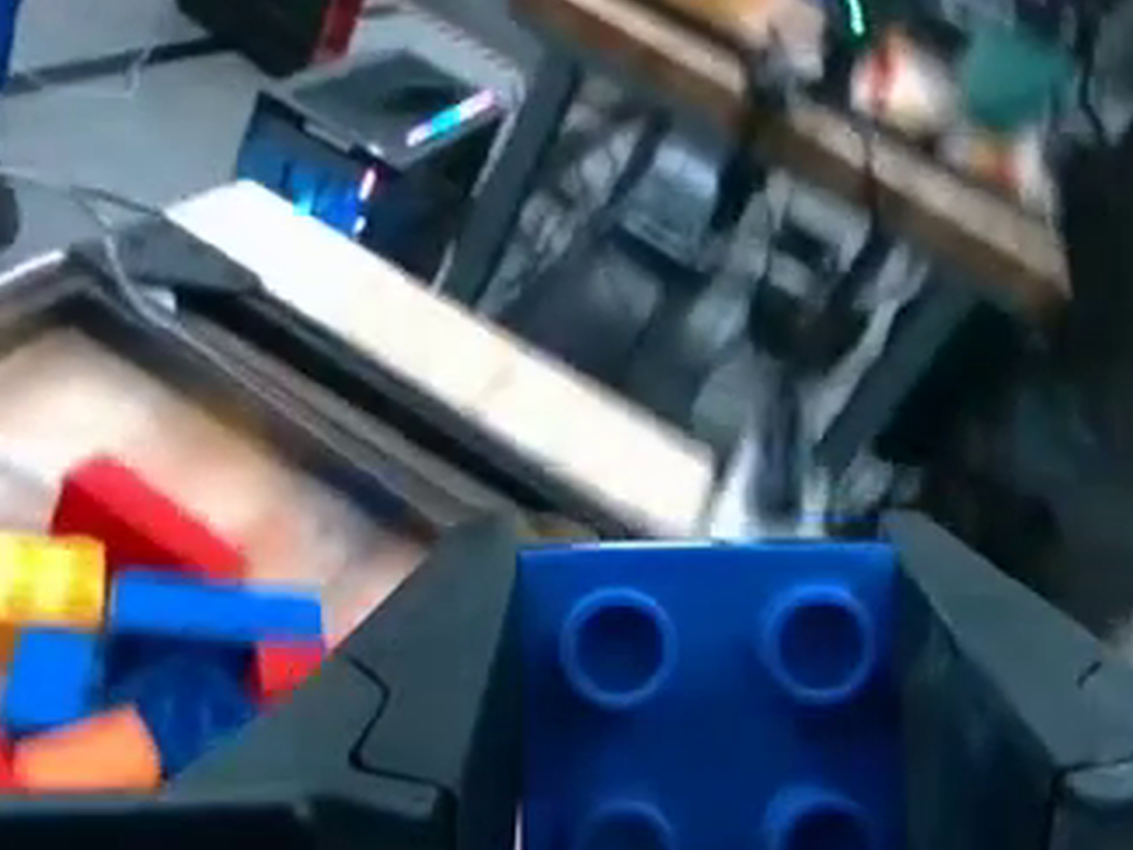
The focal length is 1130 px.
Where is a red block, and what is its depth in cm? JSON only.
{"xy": [109, 506], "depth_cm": 36.8}
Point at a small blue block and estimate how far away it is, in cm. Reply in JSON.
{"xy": [50, 688], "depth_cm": 30.6}
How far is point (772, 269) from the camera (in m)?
2.69
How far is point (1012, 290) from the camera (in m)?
1.35
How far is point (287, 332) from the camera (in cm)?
51.3
